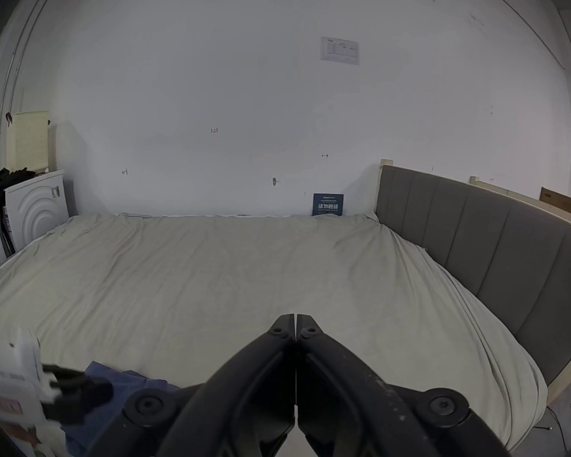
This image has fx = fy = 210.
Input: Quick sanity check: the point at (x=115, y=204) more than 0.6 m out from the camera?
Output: yes
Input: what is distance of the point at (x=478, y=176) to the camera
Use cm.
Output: about 113.4 cm
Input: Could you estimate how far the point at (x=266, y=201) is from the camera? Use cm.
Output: about 118.1 cm
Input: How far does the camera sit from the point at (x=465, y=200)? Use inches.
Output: about 17.9 in
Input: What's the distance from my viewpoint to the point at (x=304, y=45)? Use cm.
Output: about 87.0 cm
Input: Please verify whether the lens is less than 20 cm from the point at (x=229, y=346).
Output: no
